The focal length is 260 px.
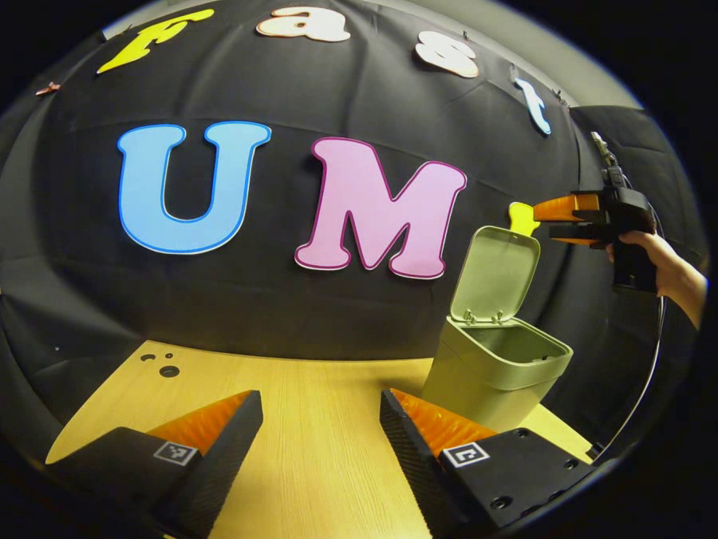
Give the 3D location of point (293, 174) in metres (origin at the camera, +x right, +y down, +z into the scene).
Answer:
(-0.116, -0.205, 0.440)

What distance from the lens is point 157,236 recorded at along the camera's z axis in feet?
1.267

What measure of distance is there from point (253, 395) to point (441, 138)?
0.625 meters

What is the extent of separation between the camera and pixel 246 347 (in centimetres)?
55.6

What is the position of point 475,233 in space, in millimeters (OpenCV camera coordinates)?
(206, -72, 412)

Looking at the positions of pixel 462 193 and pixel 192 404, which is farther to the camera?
pixel 462 193

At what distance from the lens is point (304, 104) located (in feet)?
1.314

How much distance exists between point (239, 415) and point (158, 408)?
17.62 inches

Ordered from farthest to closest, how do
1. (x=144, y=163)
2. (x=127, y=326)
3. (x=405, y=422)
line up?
(x=127, y=326)
(x=144, y=163)
(x=405, y=422)

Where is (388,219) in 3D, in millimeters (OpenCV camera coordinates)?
(64, -116, 519)

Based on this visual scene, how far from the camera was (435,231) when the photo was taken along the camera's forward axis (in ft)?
1.824

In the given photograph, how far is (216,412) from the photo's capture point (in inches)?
3.78

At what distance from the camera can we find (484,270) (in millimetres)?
438

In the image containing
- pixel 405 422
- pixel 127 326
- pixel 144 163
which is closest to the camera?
pixel 405 422

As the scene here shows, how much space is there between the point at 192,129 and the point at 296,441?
27.49 inches

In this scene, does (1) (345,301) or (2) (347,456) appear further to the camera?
(1) (345,301)

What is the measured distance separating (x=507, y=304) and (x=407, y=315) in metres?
0.257

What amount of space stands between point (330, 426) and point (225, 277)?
1.336 ft

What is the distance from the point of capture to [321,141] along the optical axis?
433 mm

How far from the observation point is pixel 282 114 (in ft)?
1.293

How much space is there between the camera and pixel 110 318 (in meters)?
0.408

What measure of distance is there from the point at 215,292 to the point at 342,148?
1.411 feet

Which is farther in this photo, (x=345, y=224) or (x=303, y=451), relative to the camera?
(x=345, y=224)
